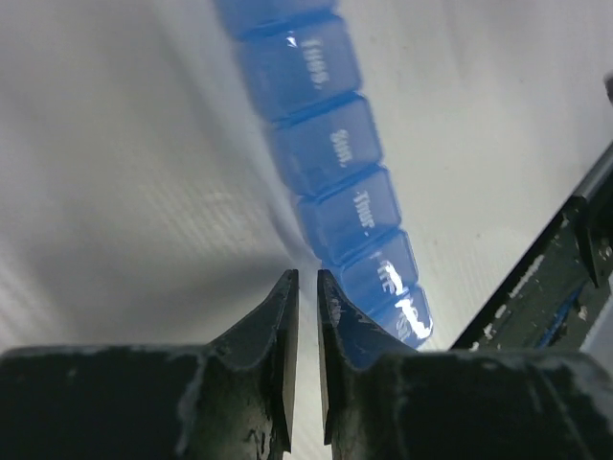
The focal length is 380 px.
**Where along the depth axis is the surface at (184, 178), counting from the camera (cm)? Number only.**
13

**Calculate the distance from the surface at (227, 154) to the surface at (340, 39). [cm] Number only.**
6

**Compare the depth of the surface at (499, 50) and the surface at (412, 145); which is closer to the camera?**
surface at (412, 145)

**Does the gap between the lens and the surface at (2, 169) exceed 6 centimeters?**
yes

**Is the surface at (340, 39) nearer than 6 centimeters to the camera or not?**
no

